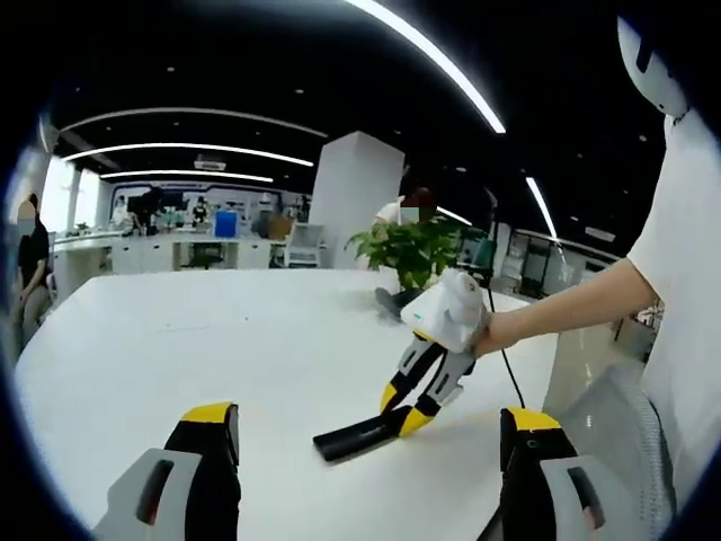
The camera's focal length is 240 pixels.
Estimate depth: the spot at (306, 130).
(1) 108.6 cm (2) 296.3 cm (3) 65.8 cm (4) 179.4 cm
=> 2
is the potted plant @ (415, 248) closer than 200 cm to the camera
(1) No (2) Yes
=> 2
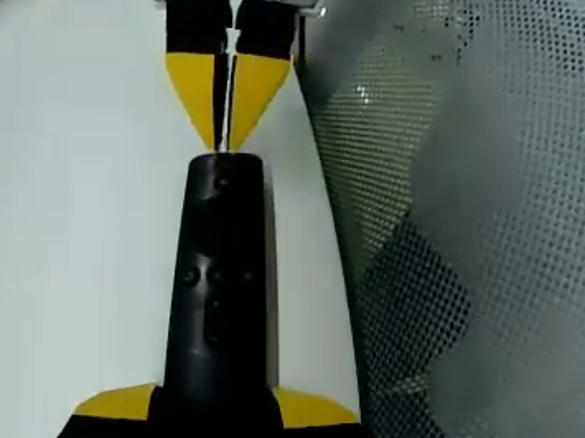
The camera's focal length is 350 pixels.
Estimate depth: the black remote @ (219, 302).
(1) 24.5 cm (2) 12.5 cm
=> 2
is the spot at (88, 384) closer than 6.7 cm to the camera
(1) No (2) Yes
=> 1
